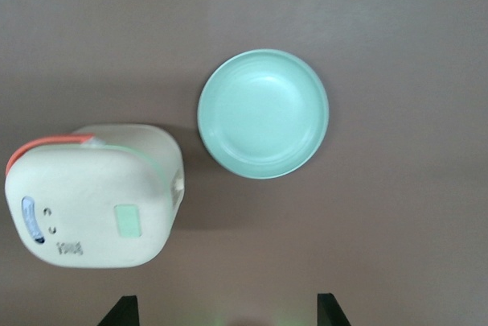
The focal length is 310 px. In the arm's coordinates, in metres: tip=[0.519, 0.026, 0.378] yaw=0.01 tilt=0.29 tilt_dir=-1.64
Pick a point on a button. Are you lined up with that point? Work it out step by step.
Button: at (129, 220)
Where the gripper would land: (249, 123)
Offset right in the picture ≈ -0.140 m
Offset up in the picture ≈ -0.074 m
Picture right, in the arm's axes = (cos(yaw), sin(yaw)) = (cos(0.01), sin(0.01)) = (1.000, 0.010)
Picture up, in the arm's axes = (-sin(yaw), cos(yaw)) = (-0.010, 1.000)
Move = offset right × picture right + offset up × picture up = -0.140 × (1.000, 0.010) + (-0.074) × (-0.010, 1.000) = (-0.139, -0.075) m
New position = tip + move = (0.519, 0.026) + (-0.139, -0.075) = (0.380, -0.049) m
Length of the move = √((-0.139)² + (-0.075)²) = 0.158 m
Lined up (within 0.02 m)? 0.158 ≥ 0.02, so no
